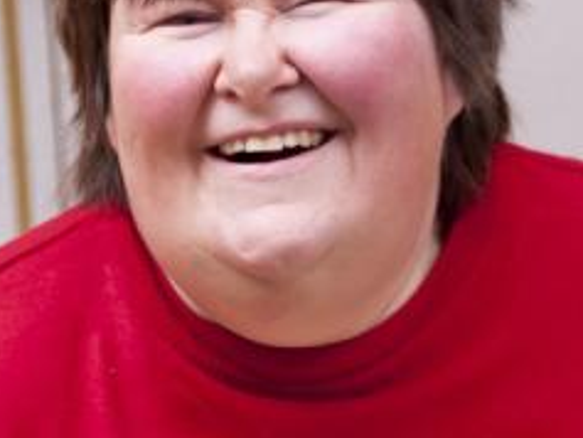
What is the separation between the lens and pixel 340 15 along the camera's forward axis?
5.00 feet

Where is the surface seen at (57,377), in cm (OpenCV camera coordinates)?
(-14, 10, 159)

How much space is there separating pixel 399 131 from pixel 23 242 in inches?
10.8

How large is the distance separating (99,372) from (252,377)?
0.09m

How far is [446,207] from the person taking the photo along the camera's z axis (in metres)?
1.68

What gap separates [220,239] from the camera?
1497 mm

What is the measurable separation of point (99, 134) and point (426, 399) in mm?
282

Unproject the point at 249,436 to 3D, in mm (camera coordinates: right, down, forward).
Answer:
(-25, 135, 1581)

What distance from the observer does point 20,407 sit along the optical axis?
157cm

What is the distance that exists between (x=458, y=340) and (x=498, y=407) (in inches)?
2.0

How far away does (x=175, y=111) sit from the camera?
1.51 m

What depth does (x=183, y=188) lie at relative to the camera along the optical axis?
1524 mm

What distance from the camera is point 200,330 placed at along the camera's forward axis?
1.58m

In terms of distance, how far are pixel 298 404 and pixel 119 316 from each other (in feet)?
0.41

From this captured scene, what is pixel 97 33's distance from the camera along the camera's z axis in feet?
5.35

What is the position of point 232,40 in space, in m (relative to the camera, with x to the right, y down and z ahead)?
(-0.03, -0.10, 1.51)

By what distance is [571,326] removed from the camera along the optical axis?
1.65 meters
